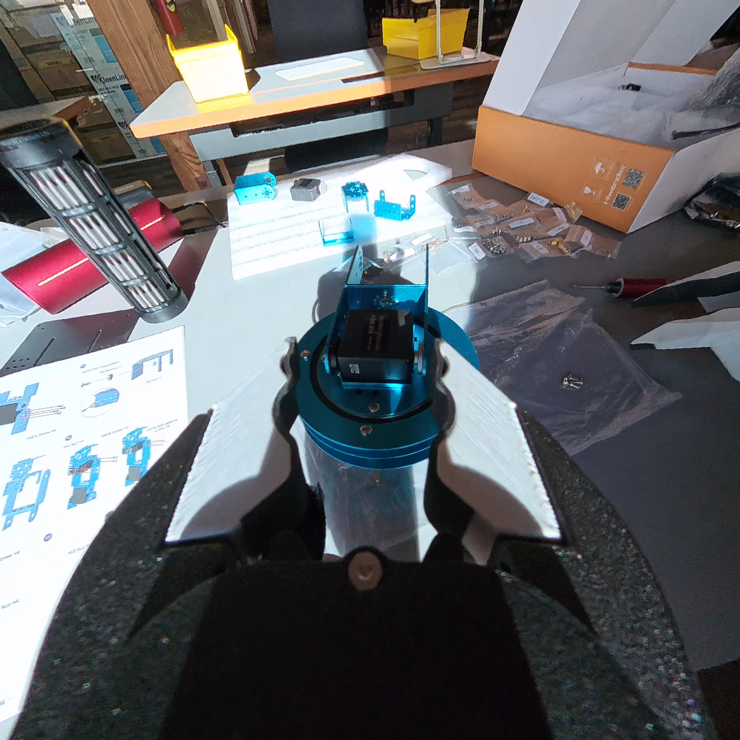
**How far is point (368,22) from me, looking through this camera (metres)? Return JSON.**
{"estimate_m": 4.639}

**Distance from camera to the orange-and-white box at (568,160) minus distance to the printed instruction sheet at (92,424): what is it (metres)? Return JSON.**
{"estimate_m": 0.118}

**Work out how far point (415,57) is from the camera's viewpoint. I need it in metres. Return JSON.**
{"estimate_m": 1.158}

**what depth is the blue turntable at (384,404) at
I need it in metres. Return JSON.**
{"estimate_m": 0.176}

